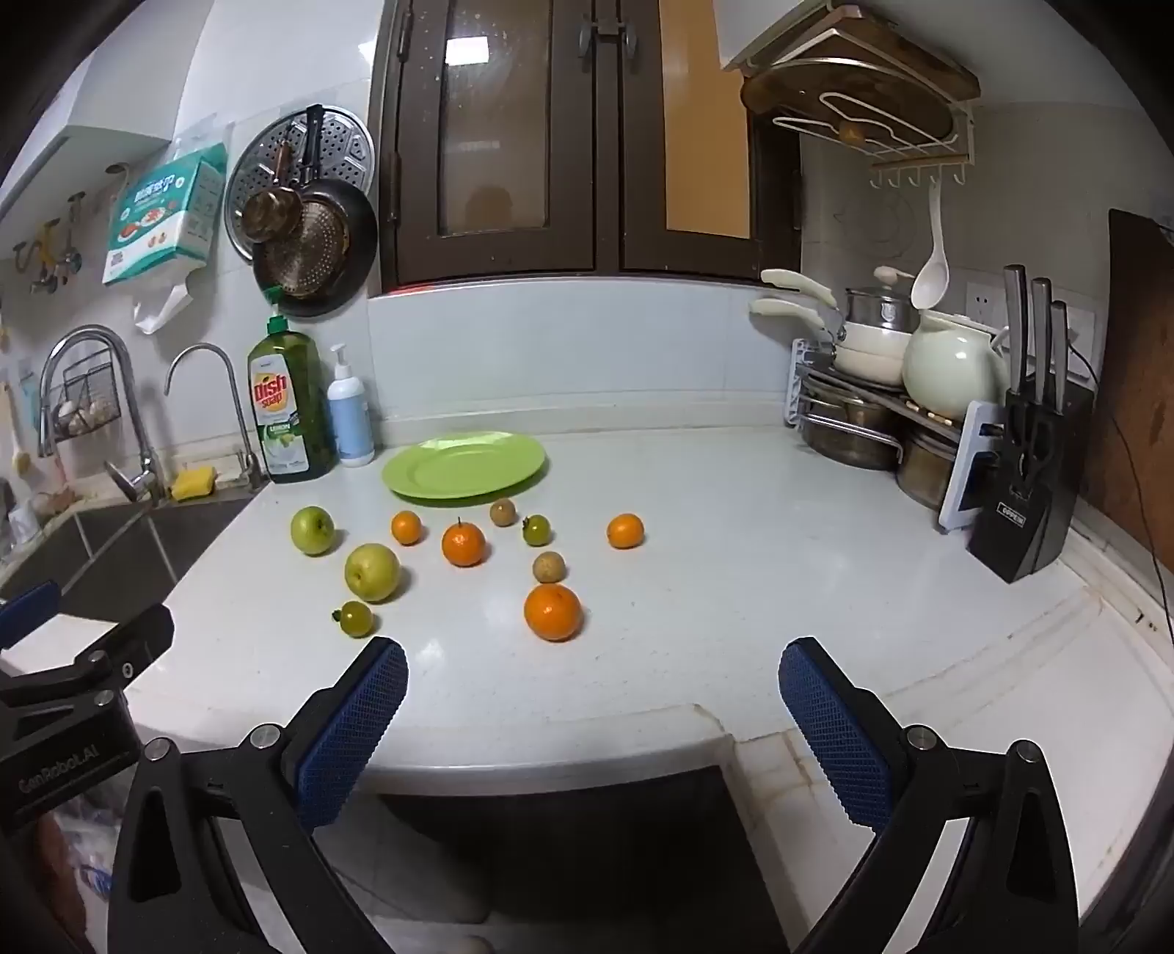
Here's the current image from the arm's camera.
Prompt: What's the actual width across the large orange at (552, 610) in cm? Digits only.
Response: 4.1

